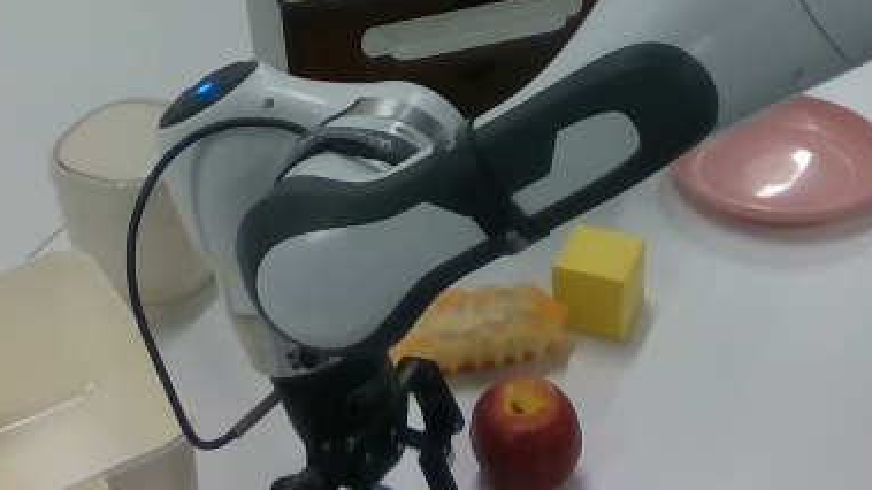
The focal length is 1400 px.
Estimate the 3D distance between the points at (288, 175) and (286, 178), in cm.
0.2
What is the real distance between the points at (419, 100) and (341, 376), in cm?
18.1
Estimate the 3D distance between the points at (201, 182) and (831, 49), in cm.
34.3
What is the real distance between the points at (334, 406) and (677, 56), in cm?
33.7
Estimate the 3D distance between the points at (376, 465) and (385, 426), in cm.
2.5
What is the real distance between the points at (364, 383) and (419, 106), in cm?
18.6
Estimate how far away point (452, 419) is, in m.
0.93
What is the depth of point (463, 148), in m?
0.65
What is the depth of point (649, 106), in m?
0.62
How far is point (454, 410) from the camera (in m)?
0.93
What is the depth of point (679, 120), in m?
0.62
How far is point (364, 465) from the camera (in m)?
0.87
